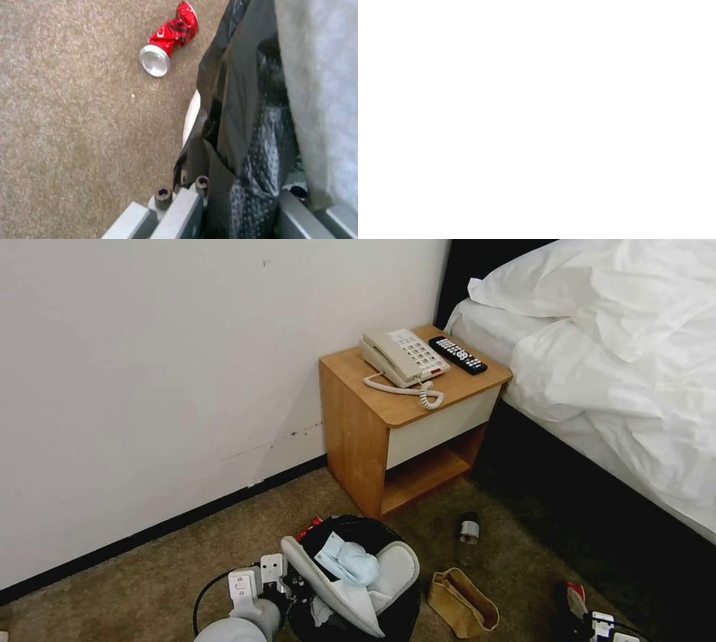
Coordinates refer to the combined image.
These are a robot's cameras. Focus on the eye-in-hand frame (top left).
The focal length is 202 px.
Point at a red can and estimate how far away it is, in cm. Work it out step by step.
Position in the image: (169, 37)
Endpoints: (158, 30), (180, 47)
Size in the image = √((180 - 158)² + (47 - 30)²) = 28 px
Actual size ≈ 5.0 cm
Depth = focal length × actual size / size in the image = 202 × 5.0 / 28 = 36.1 cm
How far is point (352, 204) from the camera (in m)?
0.078
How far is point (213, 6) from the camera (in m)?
0.450
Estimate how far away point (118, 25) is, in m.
0.378
